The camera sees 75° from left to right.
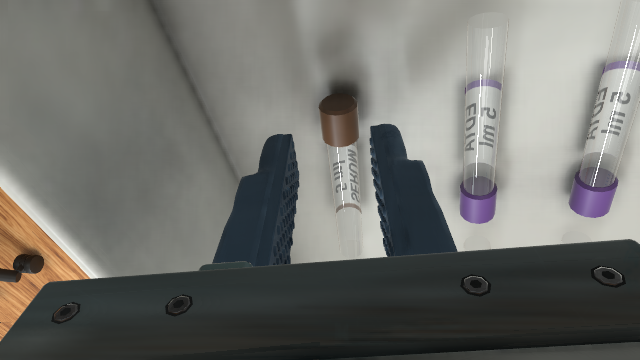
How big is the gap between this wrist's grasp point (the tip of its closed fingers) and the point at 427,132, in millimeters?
47

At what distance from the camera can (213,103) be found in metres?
0.188

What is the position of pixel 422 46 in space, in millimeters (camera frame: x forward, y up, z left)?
(158, 50, -38)

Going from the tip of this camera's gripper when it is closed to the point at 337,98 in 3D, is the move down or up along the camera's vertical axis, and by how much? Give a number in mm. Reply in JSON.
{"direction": "up", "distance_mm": 22}

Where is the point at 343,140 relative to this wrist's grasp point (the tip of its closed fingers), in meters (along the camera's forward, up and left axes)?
(0.010, 0.005, -0.004)

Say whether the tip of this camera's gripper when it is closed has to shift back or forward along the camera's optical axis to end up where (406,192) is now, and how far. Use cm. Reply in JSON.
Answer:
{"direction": "back", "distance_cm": 4.8}

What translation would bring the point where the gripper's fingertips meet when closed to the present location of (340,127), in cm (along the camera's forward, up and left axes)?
(0.5, 1.0, -0.3)

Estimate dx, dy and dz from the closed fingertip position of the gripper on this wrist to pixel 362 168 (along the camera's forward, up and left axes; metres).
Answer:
(0.039, -0.005, -0.015)

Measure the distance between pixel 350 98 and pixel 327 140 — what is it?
2.0cm

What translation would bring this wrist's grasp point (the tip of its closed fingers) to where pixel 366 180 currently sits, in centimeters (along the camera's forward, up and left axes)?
(4.4, -1.1, -1.8)

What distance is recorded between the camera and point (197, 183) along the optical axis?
7.10 inches

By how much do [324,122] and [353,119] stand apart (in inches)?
0.46

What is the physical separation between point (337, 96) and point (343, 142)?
19 mm

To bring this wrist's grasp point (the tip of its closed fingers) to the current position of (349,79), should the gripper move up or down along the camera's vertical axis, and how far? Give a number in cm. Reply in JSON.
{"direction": "up", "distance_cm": 3.0}

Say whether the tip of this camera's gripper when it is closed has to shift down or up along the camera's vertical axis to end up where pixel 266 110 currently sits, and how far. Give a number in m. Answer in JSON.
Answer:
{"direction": "up", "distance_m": 0.020}

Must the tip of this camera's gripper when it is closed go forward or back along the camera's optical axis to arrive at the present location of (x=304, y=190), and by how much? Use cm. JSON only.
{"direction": "forward", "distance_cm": 5.4}

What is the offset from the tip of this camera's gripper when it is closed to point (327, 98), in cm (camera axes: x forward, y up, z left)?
(0.9, 2.3, 0.2)

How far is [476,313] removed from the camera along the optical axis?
0.211 feet

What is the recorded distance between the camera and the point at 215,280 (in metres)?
0.077

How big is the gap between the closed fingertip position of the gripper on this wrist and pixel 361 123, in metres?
0.029
